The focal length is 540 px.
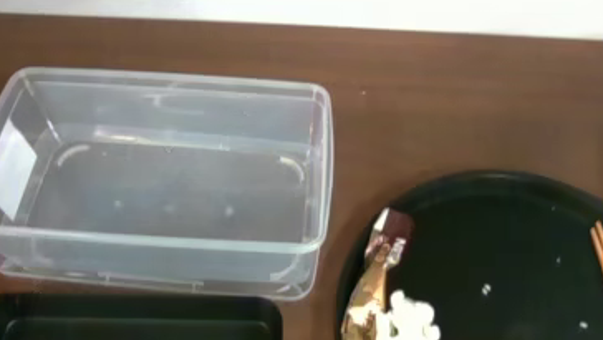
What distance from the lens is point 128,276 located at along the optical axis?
20.07 inches

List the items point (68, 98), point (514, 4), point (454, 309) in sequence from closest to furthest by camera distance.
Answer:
1. point (454, 309)
2. point (68, 98)
3. point (514, 4)

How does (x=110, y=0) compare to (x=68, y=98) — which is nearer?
(x=68, y=98)

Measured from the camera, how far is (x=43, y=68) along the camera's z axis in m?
0.554

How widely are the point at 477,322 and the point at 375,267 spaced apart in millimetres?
114

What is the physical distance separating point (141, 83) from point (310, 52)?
251mm

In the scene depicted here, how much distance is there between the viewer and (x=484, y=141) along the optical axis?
2.115ft

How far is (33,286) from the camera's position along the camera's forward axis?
0.516 m

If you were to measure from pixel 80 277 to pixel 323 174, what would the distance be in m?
0.257

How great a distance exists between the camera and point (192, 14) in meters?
0.745

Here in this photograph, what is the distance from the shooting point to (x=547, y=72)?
2.358 ft

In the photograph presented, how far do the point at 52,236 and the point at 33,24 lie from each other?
414mm

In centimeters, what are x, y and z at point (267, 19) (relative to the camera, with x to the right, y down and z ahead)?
(-4.6, -20.1, 74.9)

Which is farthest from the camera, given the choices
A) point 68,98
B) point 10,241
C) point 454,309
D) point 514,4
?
point 514,4

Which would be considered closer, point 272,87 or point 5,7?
point 272,87

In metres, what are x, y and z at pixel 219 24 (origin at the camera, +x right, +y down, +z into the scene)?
(-0.110, -0.195, 0.749)

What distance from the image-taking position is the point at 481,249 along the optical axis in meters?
0.551

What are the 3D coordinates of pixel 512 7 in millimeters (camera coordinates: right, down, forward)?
(277, -212, 722)

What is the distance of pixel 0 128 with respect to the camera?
51.0 centimetres

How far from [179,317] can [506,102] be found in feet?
1.553

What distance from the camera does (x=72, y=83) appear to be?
1.826 ft

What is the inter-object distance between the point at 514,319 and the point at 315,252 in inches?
8.43
